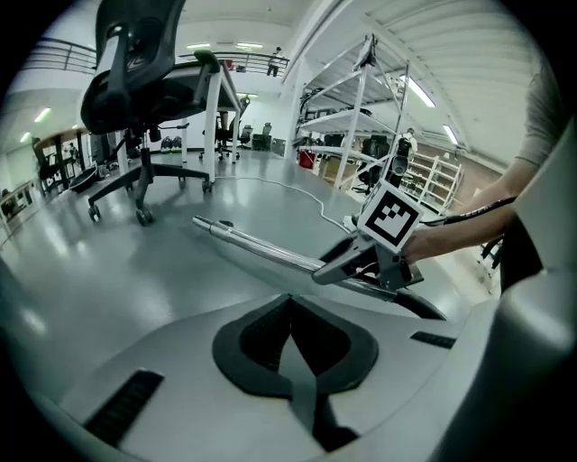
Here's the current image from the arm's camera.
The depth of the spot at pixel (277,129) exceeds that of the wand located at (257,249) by 506.6 cm.
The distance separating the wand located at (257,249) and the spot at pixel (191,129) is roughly 458.3 cm.
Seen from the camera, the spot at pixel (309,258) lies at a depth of 26.4 cm.
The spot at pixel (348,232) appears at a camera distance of 54.5 cm.
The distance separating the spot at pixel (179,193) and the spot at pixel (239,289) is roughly 69.8 cm.
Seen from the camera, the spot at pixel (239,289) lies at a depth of 26.8 cm.
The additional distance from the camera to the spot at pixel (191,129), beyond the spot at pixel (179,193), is 216.5 cm.
